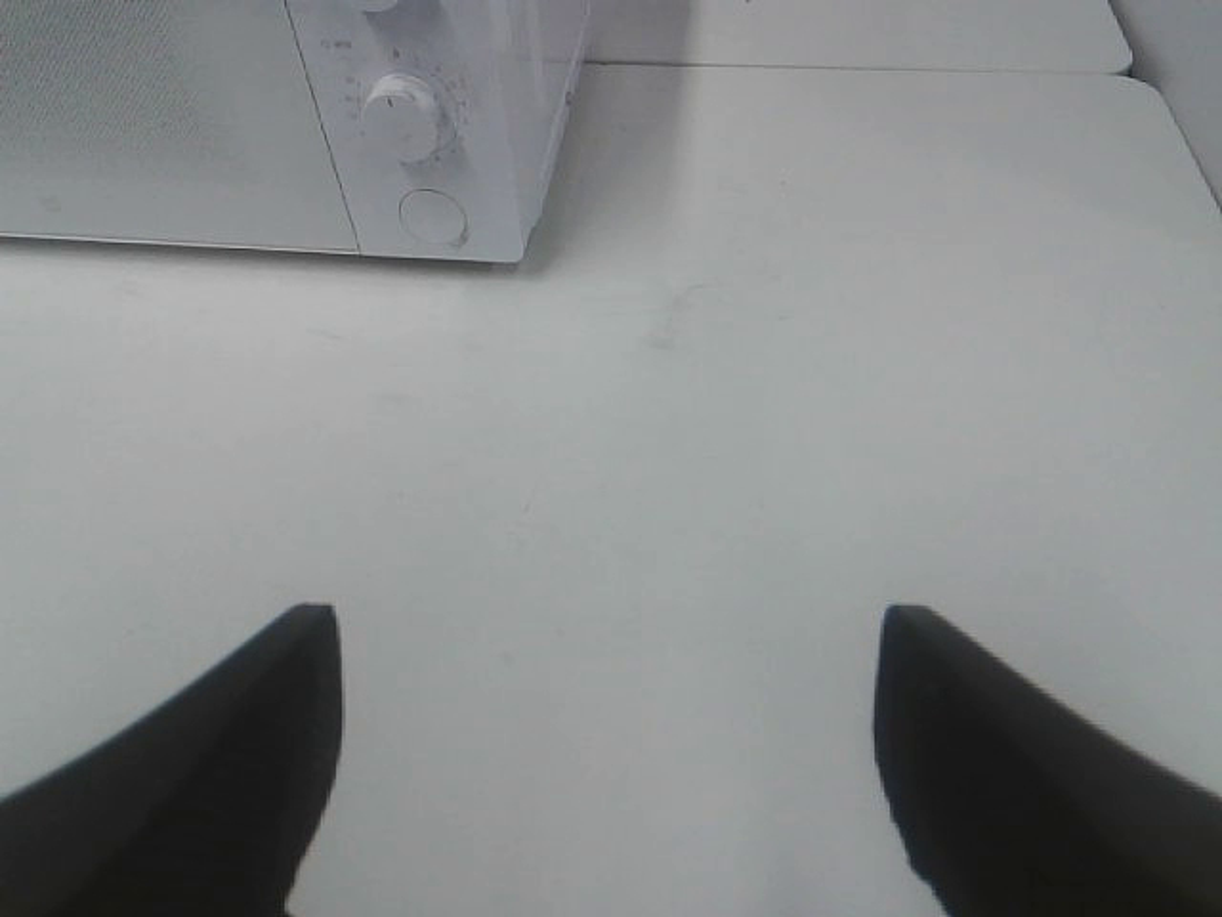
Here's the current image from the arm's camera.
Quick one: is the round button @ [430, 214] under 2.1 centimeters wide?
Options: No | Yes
No
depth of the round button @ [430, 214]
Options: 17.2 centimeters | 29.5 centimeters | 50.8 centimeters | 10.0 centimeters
50.8 centimeters
